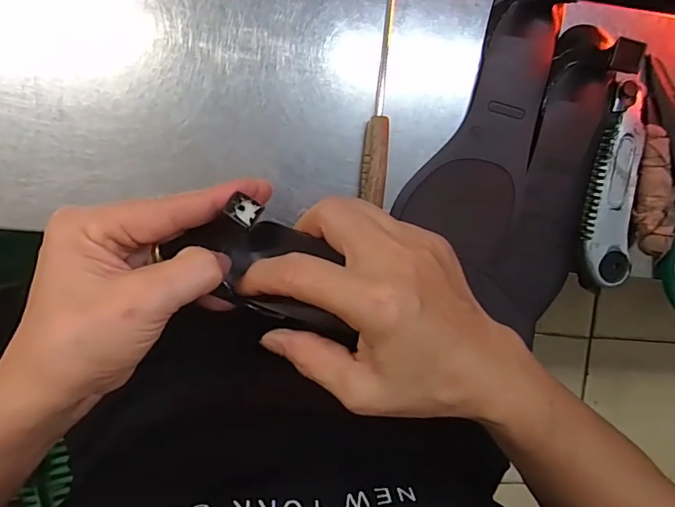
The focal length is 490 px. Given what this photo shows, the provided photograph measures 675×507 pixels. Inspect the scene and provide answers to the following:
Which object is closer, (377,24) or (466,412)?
(466,412)

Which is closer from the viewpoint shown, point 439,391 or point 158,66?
point 439,391

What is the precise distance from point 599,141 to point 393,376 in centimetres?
24.7

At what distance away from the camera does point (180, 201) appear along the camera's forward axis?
24.1 cm

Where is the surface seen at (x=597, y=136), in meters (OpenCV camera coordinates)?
(0.189, -0.085, 0.347)

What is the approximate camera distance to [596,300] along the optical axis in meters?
1.262

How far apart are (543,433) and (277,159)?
231 mm

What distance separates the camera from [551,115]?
1.133ft

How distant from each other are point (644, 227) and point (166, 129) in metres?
0.343

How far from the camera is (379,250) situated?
0.758 ft

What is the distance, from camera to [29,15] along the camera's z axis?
0.311 metres

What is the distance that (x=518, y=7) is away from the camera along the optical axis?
1.080ft

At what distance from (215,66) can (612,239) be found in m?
0.302

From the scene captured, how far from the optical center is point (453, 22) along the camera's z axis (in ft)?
1.111

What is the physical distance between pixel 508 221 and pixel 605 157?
84 mm

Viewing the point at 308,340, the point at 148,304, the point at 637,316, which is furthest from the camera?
the point at 637,316

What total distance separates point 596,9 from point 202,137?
298mm

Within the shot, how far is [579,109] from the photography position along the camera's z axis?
1.140 ft

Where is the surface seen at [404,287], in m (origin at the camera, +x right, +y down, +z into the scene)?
(0.031, 0.015, 0.221)

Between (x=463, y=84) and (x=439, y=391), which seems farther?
(x=463, y=84)

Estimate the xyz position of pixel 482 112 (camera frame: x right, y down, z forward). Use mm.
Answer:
(102, -99, 339)

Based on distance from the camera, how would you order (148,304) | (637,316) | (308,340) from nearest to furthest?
(148,304) < (308,340) < (637,316)

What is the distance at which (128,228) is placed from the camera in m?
0.233
